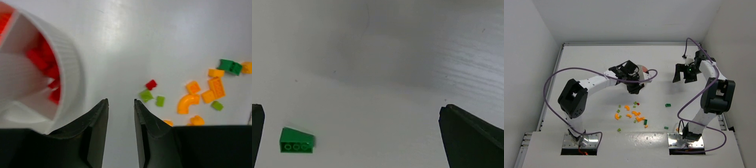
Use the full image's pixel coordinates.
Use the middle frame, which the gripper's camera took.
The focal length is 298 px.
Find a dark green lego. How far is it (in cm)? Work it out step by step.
Location: (296, 140)
Edge pixels: (280, 139), (315, 141)
Span in pixels = sqrt((315 - 280)^2 + (141 - 139)^2) = 35 px
Real span ≈ 3.3 cm
Distance = focal length * real span / span in pixels = 298 * 3.3 / 35 = 28.1 cm
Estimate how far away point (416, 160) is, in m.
0.263
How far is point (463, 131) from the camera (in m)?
0.118
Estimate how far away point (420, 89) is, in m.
0.229
